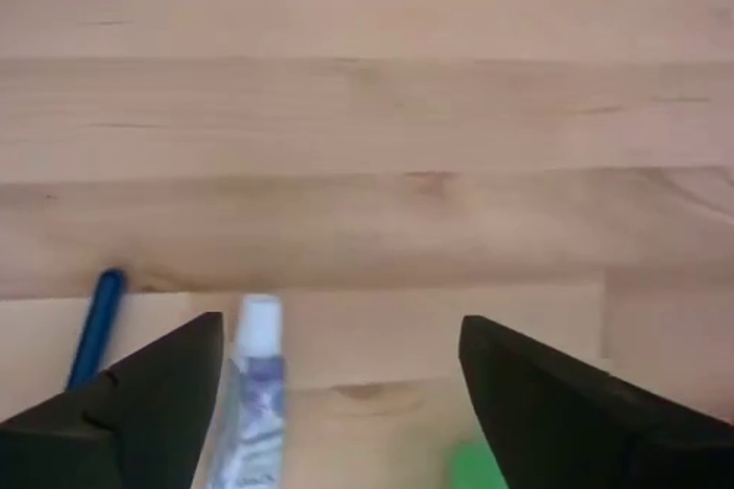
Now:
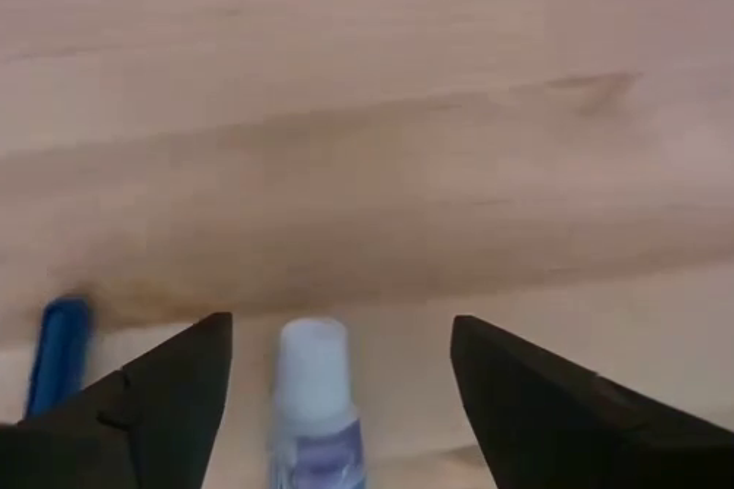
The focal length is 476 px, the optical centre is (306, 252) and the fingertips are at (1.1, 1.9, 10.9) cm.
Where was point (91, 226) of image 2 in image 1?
[131, 227]
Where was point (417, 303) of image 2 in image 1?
[323, 291]
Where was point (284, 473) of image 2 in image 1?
[237, 377]
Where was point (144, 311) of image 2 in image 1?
[159, 282]
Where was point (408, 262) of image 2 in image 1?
[319, 266]
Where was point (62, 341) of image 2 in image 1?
[109, 295]
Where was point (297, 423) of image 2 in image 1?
[248, 350]
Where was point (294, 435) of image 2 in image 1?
[245, 355]
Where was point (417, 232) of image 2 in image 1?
[325, 249]
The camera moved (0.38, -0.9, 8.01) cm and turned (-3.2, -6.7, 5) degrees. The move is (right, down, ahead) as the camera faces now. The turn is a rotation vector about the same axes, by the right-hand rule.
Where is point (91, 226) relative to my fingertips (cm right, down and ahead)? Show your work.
Same point in image 1: (131, 227)
Lens distortion: small
Without the rotation = (131, 227) rotated by (3.2, 6.7, -5) degrees = (189, 214)
Shift in x = 189 - 91 = 98 px
Pixels from centre = 189 - 306 = -117 px
Depth = (focal length * move right - pixels from centre * move ahead) / shift = (476 * 0.38 - (-117) * 8.01) / 98 = (180.88 - (-937.17)) / 98 = 1118.05 / 98 = 11.4 cm
Right of the camera = (x - centre x) * depth / focal length = (91 - 306) * 11.4 / 476 = -5.1 cm
Down from the camera = (y - centre y) * depth / focal length = (226 - 252) * 11.4 / 476 = -0.6 cm
Offset = (right, down, depth) - fingertips = (-5.1, -0.6, 11.4) - (1.1, 1.9, 10.9) = (-6.2, -2.5, 0.5) cm
Between the fingers? no
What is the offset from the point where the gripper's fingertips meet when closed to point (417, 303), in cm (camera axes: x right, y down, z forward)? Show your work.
Same point in image 1: (323, 291)
Lens distortion: small
Without the rotation = (323, 291) rotated by (3.2, 6.7, -5) degrees = (381, 261)
Shift in y = 261 - 303 = -42 px
Pixels from centre = 261 - 252 = 9 px
Depth = (focal length * move down - pixels from centre * move ahead) / shift = (476 * (-0.9) - 9 * 8.01) / (-42) = (-428.4 - 72.09) / (-42) = -500.49 / (-42) = 11.9 cm
Right of the camera = (x - centre x) * depth / focal length = (417 - 306) * 11.9 / 476 = 2.8 cm
Down from the camera = (y - centre y) * depth / focal length = (303 - 252) * 11.9 / 476 = 1.3 cm
Offset = (right, down, depth) - fingertips = (2.8, 1.3, 11.9) - (1.1, 1.9, 10.9) = (1.7, -0.6, 1.0) cm
Between the fingers? maybe
